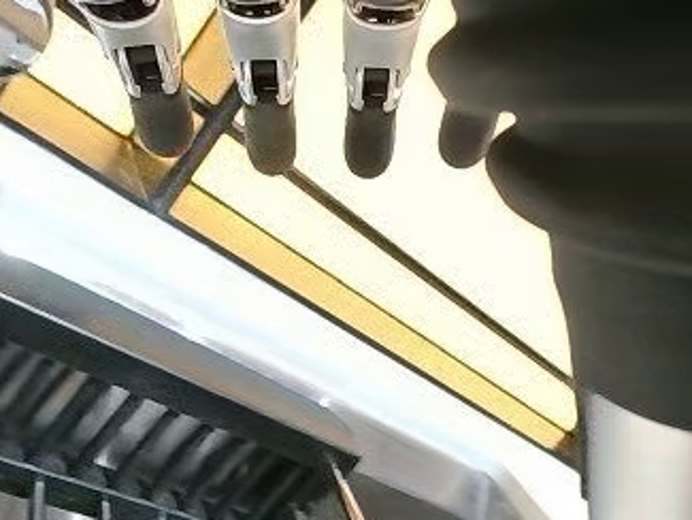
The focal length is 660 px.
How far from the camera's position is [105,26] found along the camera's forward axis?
143 mm

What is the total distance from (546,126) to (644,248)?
0.01 metres

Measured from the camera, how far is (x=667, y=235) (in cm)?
5.3

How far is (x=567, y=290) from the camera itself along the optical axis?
7.1 centimetres

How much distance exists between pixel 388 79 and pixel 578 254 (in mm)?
112

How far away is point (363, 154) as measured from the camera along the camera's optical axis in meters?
0.21

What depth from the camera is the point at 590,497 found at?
0.285 feet

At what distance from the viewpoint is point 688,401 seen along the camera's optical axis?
65mm

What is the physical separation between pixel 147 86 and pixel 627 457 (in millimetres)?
132

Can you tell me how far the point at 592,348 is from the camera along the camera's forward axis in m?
0.07

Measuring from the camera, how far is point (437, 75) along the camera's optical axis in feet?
0.23

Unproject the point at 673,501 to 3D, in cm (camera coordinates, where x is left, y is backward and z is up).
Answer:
(-3.6, -7.4, -2.7)

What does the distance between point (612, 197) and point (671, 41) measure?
0.042 ft

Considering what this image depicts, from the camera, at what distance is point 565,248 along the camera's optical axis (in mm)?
66

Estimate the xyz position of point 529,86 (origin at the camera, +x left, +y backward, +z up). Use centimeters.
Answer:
(-1.5, -5.8, 1.4)

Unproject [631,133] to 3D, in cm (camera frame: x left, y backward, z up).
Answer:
(-2.2, -5.4, 0.9)
